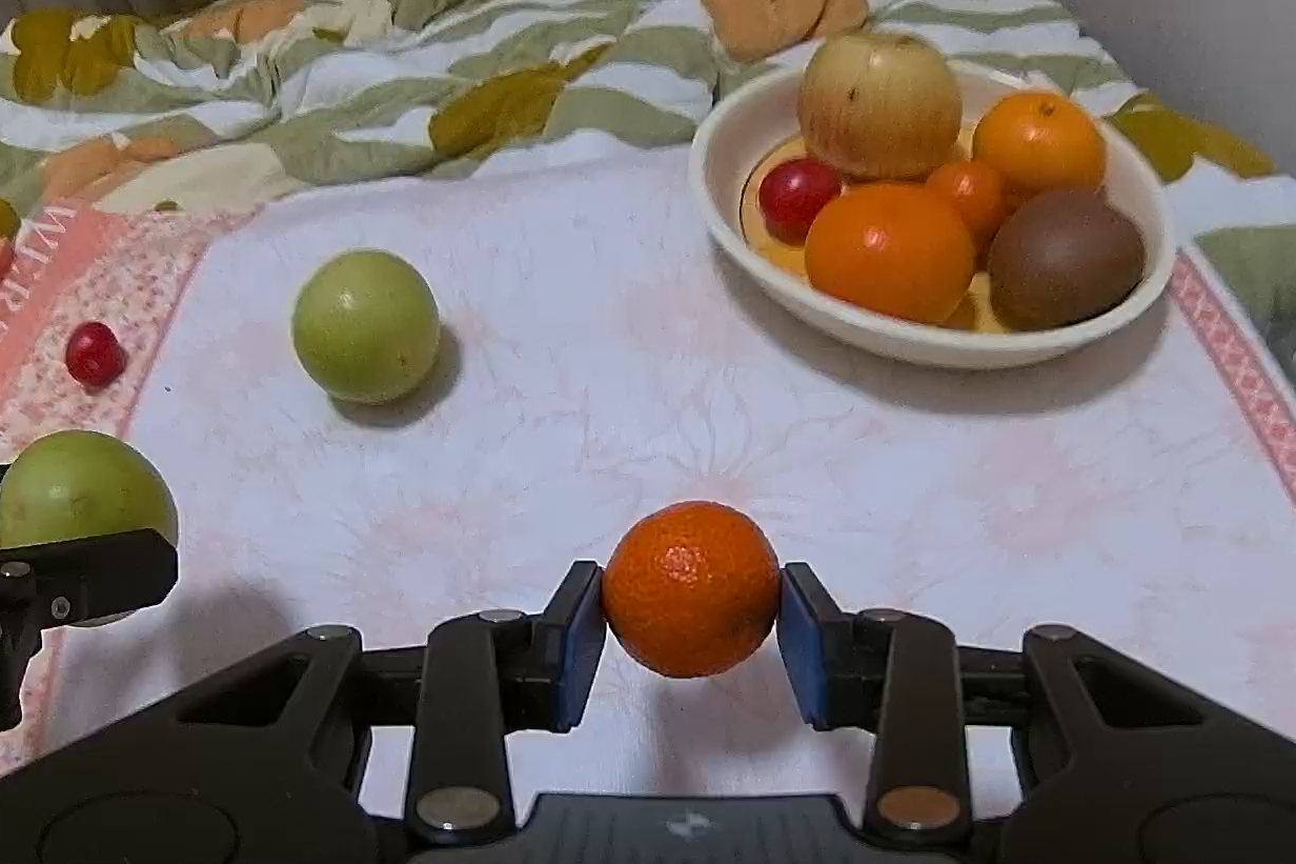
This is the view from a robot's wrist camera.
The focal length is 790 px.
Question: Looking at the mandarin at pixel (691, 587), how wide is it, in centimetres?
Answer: about 3.1 centimetres

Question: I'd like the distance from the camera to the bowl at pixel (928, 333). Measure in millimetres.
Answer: about 234 millimetres

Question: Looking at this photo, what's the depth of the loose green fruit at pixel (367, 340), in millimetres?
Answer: about 248 millimetres

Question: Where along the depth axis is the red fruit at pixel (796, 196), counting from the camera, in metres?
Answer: about 0.296 metres

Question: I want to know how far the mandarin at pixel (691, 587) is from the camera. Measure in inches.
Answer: about 5.0 inches

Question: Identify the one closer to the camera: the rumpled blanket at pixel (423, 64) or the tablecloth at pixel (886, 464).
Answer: the tablecloth

